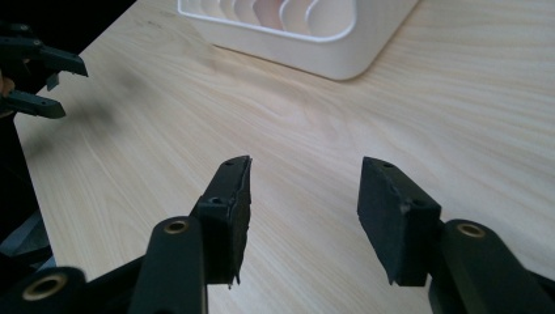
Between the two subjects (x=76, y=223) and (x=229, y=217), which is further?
(x=76, y=223)

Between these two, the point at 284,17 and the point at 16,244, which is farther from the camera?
the point at 16,244

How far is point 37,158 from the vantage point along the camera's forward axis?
37.2 cm

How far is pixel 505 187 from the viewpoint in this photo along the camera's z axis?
15.0cm

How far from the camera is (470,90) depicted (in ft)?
0.602

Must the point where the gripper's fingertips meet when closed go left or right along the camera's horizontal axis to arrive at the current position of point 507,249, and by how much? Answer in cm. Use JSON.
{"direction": "right", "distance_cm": 4.0}

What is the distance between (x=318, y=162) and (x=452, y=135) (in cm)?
8.5

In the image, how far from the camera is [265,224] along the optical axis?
0.196 metres

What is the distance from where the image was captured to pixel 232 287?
0.183 metres

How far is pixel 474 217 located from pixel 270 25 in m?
0.196

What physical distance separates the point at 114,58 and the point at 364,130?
413 mm

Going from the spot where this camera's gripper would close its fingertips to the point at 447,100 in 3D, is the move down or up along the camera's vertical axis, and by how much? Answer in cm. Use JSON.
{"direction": "up", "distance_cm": 4.7}

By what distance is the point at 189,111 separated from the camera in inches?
11.54

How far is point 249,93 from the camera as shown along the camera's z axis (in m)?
0.269

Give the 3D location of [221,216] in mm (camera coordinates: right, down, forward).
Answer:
(-14, 15, 71)

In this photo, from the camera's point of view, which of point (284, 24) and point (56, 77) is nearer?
point (284, 24)

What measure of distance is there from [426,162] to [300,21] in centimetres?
13.6

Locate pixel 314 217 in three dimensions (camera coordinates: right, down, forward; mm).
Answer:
(25, 39, 184)

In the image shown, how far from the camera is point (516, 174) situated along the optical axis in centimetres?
15.1

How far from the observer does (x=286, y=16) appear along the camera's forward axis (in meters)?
0.207

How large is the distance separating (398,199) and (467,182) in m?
0.113

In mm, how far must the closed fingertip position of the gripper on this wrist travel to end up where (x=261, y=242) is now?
95

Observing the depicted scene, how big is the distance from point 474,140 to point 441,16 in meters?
0.116

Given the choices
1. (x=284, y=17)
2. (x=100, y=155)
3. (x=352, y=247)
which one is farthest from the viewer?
(x=100, y=155)

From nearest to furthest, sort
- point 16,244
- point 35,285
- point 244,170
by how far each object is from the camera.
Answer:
point 35,285 < point 244,170 < point 16,244

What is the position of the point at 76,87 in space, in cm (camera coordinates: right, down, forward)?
(-31.1, -11.1, 43.9)

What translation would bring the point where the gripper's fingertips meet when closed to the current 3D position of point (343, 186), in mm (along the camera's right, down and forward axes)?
(35, 11, 75)
